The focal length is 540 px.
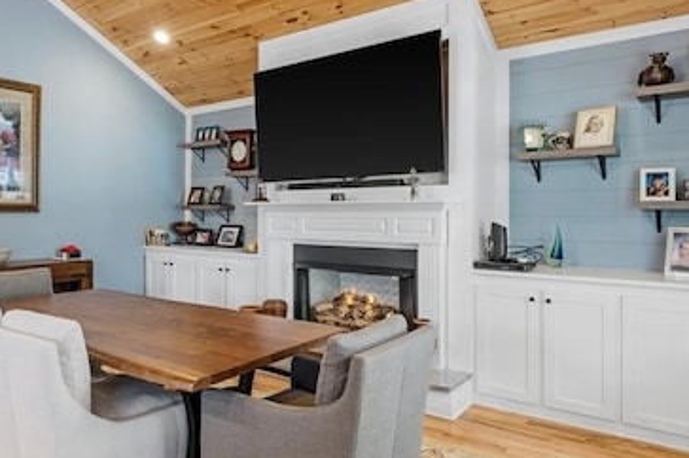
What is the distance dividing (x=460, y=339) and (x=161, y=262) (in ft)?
10.4

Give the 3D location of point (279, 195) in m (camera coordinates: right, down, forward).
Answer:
(-0.56, -0.28, 4.44)

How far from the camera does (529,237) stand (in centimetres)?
407

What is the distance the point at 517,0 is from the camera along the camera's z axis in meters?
3.59

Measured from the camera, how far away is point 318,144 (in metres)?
4.02

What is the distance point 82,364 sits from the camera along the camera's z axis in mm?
1685

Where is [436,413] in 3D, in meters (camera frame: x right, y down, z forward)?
(0.53, 1.11, 3.45)

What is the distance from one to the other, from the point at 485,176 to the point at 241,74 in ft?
8.19

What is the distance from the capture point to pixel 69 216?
4.70 meters

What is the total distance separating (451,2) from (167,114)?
3285 millimetres

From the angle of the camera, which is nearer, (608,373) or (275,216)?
(608,373)

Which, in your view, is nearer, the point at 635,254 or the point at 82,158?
the point at 635,254

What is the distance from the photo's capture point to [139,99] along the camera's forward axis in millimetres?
5275

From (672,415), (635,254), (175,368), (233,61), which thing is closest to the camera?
(175,368)

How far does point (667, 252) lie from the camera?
3504mm

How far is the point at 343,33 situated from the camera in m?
4.06

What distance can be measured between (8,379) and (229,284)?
3285 mm

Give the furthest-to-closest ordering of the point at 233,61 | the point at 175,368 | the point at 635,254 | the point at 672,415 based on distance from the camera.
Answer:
the point at 233,61 → the point at 635,254 → the point at 672,415 → the point at 175,368

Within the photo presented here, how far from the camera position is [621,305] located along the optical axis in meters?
3.25

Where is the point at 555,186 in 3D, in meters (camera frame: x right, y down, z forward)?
(1.41, -0.30, 3.96)

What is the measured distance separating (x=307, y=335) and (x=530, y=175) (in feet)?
8.00

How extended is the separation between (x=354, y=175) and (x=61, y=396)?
265cm

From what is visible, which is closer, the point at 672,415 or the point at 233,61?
the point at 672,415
